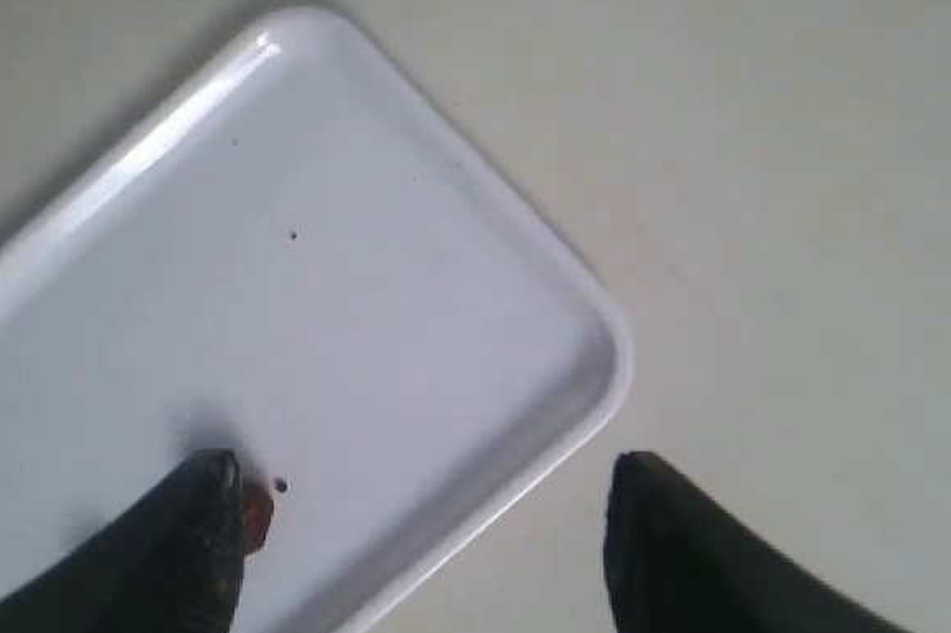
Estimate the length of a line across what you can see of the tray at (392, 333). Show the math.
Real size ≈ 20.8 cm
Edge pixels: (36, 196), (401, 599)
Apparent size = √((401 − 36)² + (599 − 196)²) = 544 px
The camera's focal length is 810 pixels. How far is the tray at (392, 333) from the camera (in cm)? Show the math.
Depth = focal length × real size ÷ apparent size = 810 × 20.8 ÷ 544 = 31.0 cm
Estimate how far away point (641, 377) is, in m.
0.274
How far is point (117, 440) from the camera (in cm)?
29.9
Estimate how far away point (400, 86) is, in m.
0.298
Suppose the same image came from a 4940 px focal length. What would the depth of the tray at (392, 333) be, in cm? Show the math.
Depth = focal length × real size ÷ apparent size = 4940 × 20.8 ÷ 544 = 188.9 cm
